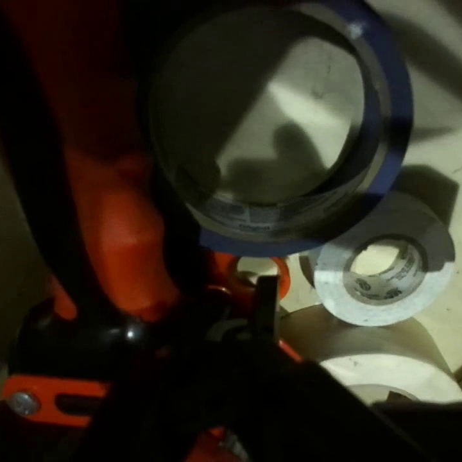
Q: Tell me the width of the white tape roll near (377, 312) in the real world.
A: 6.1 cm.
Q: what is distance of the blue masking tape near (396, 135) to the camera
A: 16.2 cm.
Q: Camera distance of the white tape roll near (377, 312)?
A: 20.5 cm.
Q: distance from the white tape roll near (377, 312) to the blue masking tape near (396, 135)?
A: 8.1 cm.
